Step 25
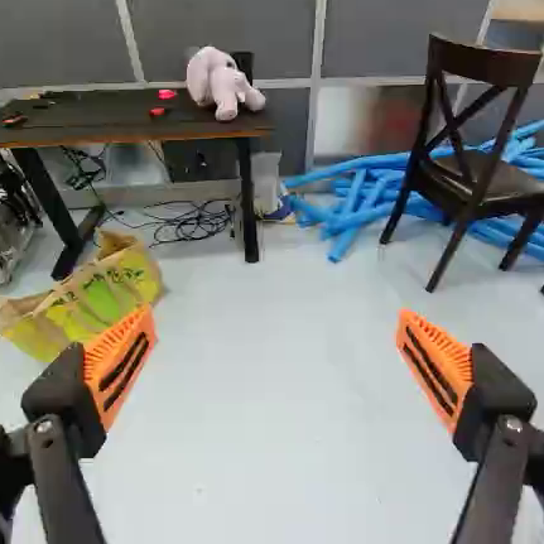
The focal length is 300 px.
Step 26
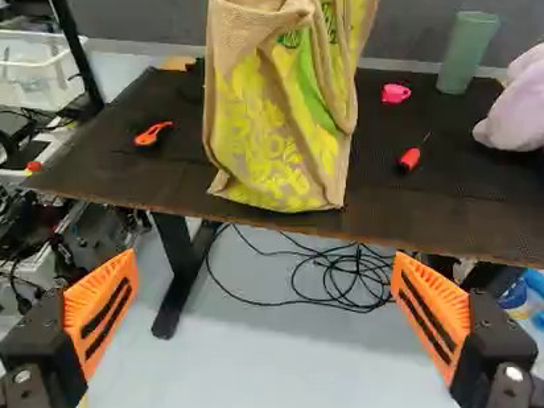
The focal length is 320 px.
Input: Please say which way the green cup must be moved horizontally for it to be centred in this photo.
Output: left
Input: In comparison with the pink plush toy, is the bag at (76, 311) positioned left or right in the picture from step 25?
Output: left
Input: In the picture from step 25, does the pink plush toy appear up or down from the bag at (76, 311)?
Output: up
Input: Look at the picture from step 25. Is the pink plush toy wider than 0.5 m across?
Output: No
